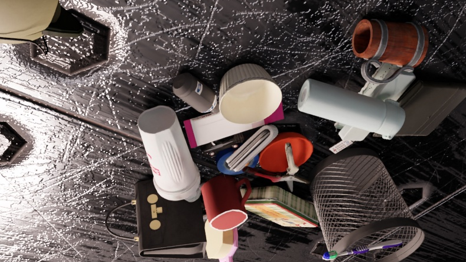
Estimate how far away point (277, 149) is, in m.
1.163
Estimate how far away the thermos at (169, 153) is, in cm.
106.3
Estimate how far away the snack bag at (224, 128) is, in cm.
106.0
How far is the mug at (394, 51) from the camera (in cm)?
96.5
